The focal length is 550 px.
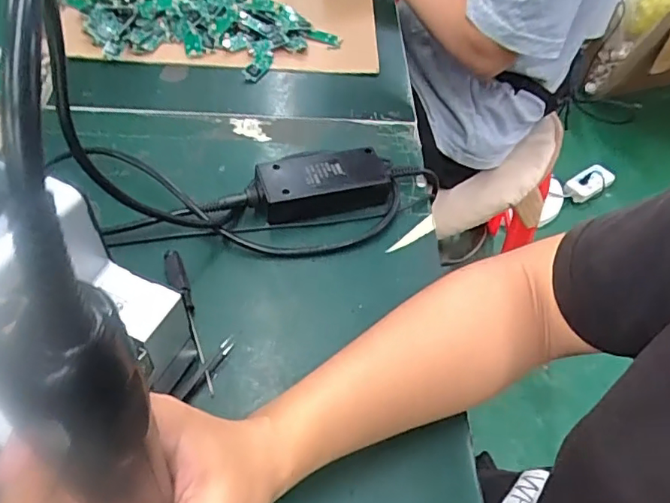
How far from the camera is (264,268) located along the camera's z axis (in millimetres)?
459

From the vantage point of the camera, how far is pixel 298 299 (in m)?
0.442

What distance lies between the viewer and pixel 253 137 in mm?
567

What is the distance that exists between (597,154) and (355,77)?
5.727ft

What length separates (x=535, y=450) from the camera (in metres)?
0.574

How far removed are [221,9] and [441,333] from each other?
525 millimetres

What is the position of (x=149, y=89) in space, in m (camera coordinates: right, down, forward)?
(-0.210, -0.183, 0.616)

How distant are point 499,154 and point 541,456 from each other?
19.84 inches

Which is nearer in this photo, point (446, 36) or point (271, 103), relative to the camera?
point (271, 103)

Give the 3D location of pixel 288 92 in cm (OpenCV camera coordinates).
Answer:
(-5.3, -17.8, 61.2)

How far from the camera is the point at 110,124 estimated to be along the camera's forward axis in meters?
0.566

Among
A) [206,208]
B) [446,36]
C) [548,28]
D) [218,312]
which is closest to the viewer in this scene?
[218,312]

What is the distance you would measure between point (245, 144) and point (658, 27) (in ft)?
5.705

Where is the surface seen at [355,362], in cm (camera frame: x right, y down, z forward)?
(1.3, 6.8, 33.3)

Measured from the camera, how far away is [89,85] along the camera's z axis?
0.594 m

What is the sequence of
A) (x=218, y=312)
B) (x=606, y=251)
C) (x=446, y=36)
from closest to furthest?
(x=606, y=251), (x=218, y=312), (x=446, y=36)

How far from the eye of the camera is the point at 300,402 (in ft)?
1.041

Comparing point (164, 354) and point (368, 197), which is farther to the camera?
point (368, 197)

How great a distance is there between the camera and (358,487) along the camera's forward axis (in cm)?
35.4

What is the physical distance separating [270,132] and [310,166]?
0.100m

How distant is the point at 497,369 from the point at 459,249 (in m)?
1.084

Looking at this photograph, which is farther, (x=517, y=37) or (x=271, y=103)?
(x=517, y=37)

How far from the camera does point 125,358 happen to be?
167mm
